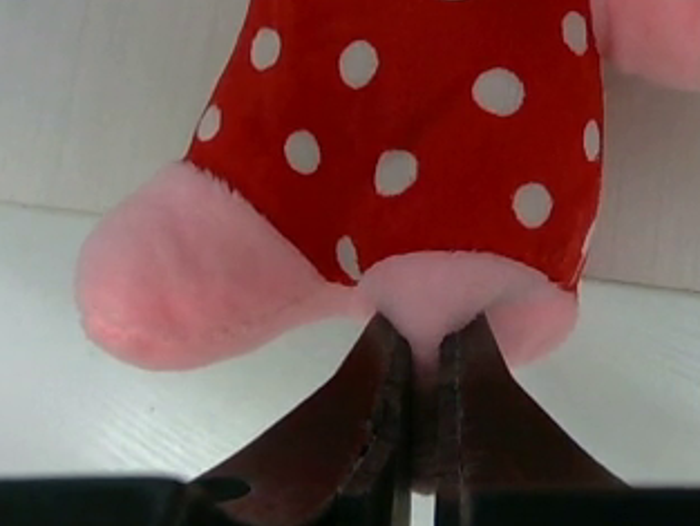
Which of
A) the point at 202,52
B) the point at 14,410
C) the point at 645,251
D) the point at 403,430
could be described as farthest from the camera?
the point at 14,410

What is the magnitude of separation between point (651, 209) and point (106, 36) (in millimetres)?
146

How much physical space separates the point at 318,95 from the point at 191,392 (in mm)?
174

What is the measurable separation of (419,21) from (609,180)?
8.1cm

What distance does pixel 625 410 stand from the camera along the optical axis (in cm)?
24.8

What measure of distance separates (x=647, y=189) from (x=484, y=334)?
8.5cm

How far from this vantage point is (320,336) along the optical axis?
27.9cm

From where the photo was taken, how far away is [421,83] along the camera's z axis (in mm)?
130

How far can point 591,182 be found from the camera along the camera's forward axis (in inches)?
5.55

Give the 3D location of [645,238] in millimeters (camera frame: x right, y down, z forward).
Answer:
(65, -5, 189)

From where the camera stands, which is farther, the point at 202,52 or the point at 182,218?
the point at 202,52

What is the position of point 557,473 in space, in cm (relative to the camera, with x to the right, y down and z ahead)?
(1.8, 1.8, 7.7)

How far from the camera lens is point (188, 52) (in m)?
0.228

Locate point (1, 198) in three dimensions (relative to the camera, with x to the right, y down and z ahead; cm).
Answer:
(-9.0, -1.7, 24.3)

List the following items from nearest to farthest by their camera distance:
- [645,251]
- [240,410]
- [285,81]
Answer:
[285,81] < [645,251] < [240,410]

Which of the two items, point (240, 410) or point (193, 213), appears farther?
point (240, 410)

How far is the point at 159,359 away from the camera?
15.1 centimetres

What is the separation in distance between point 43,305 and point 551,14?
0.228 meters

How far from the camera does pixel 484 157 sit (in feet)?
0.425

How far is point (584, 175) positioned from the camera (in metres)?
0.138

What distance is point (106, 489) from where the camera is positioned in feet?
0.120

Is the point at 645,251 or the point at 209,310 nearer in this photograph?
the point at 209,310
